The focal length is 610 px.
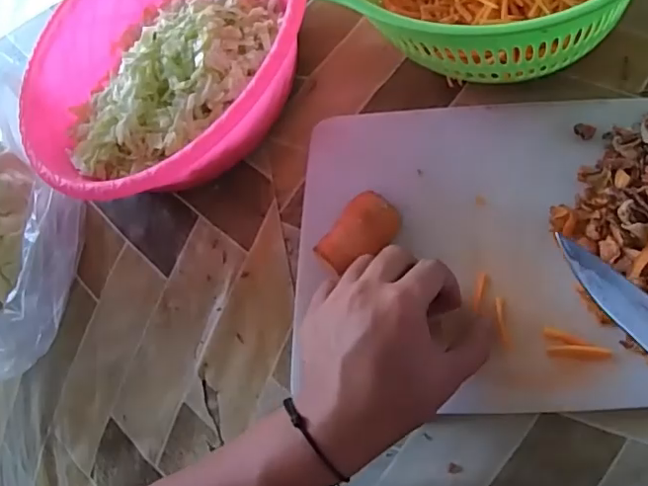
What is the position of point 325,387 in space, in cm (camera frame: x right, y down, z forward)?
(-0.1, 7.2, 29.8)

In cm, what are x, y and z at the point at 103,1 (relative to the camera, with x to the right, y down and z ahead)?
(-20.6, -20.7, 48.8)

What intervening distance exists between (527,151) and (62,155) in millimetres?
347

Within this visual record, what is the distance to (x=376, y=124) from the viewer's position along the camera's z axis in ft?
1.345

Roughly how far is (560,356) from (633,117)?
0.166 metres

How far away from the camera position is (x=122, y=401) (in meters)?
0.428

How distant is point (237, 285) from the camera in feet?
1.390

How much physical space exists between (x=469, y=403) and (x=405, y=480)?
0.205 feet

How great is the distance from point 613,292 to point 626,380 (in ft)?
0.400

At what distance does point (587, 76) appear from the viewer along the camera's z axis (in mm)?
381

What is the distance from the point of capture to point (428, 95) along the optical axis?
419 millimetres

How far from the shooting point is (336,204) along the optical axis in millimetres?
410

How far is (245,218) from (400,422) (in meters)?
0.203

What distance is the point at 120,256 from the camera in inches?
18.27

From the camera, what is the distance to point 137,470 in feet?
1.329

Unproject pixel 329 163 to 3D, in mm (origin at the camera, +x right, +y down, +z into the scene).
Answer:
(3, -54, 417)

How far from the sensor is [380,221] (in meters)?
0.376
